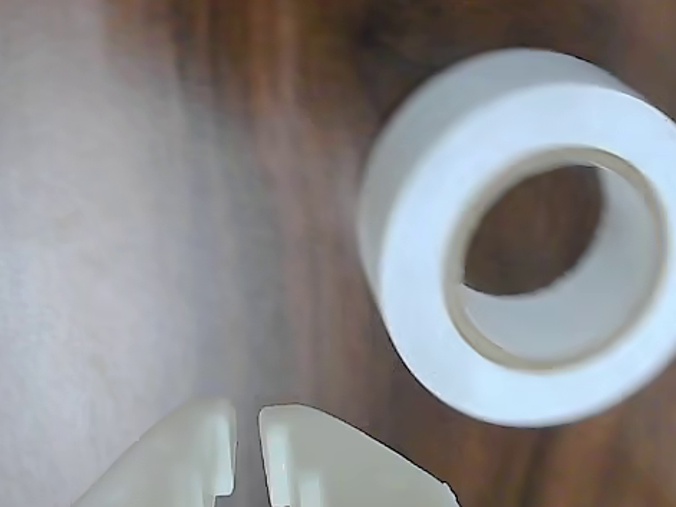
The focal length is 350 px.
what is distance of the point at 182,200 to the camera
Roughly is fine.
around 16 cm
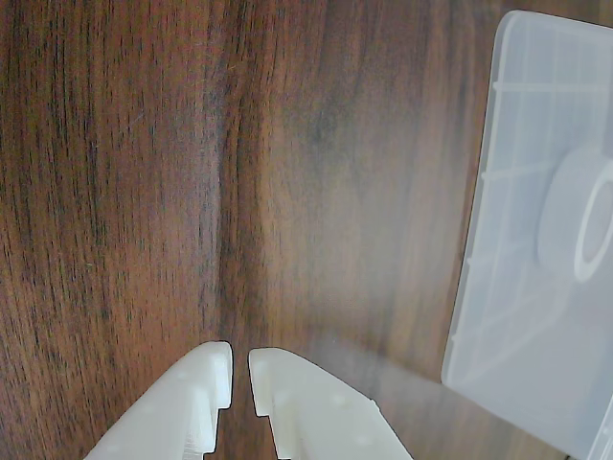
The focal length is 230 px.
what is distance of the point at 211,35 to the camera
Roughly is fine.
around 11 cm
